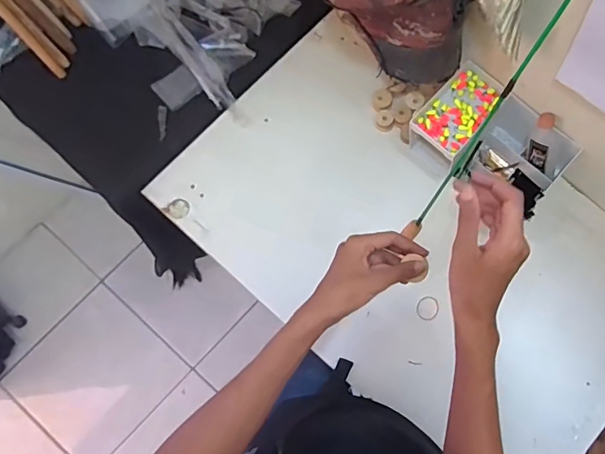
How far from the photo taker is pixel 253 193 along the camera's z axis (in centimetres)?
86.5

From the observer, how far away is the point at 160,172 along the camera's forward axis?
0.889 m

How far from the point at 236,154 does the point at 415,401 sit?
0.508 m

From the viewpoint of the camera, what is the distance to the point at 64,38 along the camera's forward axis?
94.2 centimetres

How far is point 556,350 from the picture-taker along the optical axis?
70.4cm

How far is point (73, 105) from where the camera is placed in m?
0.932

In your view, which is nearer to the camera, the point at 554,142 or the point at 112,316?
the point at 554,142

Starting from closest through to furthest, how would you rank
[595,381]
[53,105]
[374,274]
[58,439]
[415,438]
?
[374,274]
[415,438]
[595,381]
[53,105]
[58,439]

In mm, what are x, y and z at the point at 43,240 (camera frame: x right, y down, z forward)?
(-739, 51, 1646)

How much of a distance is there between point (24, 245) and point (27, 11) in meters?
0.942

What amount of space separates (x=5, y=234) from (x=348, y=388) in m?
1.303

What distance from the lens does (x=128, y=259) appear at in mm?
1580

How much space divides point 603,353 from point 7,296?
1.605m

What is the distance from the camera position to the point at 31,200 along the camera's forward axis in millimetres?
1625

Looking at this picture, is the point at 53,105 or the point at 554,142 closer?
the point at 554,142

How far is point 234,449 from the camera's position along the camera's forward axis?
47.3 cm

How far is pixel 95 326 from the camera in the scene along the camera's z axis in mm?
1584

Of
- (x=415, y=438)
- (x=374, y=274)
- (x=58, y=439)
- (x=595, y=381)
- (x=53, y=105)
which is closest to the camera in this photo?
(x=374, y=274)

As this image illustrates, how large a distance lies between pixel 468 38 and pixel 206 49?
0.439 m

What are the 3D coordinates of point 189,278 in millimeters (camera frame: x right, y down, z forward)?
(-312, 161, 1532)

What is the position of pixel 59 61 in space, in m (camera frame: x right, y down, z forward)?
(-0.384, -0.269, 0.936)

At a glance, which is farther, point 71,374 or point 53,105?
point 71,374

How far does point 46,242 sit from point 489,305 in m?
1.522
